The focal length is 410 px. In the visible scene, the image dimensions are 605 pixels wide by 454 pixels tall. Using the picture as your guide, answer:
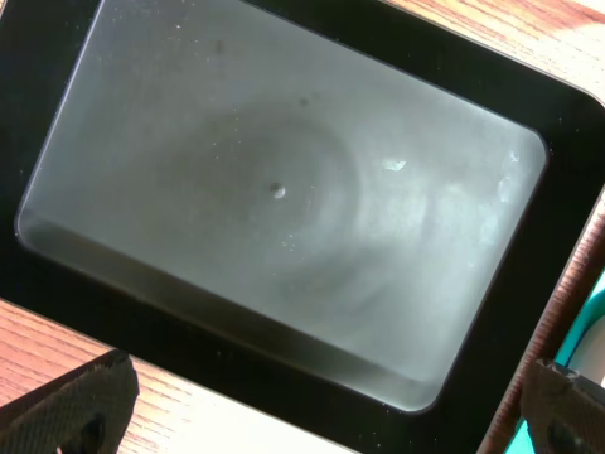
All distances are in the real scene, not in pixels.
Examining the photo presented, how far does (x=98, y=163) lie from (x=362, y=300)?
0.163 metres

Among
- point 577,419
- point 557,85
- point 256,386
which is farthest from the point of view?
point 256,386

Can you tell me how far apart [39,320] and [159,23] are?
0.179 metres

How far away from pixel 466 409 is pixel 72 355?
0.217m

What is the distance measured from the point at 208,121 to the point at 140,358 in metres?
0.123

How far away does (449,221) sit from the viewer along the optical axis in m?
0.215

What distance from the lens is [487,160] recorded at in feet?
0.693

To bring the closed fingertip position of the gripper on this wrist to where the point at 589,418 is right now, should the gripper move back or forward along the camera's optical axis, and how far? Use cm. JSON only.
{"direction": "back", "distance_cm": 2.7}

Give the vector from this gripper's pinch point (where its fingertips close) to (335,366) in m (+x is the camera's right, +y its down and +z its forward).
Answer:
(0.013, 0.043, 0.130)

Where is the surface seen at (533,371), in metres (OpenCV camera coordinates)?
(0.052, 0.032, 0.088)

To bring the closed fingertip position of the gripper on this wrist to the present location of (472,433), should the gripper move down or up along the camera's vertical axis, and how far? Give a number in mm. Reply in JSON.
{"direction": "down", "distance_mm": 62}

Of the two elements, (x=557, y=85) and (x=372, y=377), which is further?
(x=372, y=377)

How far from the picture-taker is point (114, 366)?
89 mm

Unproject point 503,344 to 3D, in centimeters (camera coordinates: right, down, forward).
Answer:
(9.6, 5.6, 18.8)

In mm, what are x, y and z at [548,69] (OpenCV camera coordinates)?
(131, -83, 207)

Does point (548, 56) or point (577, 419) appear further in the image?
point (548, 56)

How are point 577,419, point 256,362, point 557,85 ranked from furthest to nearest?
1. point 256,362
2. point 557,85
3. point 577,419

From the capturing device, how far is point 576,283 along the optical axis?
211 millimetres

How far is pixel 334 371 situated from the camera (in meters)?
0.225

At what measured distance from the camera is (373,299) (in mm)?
221

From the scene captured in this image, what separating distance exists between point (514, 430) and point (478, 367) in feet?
0.177

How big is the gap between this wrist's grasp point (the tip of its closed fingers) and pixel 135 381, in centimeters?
4.5

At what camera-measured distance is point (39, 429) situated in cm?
6.8

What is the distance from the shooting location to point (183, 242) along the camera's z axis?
229 millimetres

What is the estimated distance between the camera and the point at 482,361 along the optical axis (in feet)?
0.650

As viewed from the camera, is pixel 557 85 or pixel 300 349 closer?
pixel 557 85

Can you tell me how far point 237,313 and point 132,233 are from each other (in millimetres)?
72
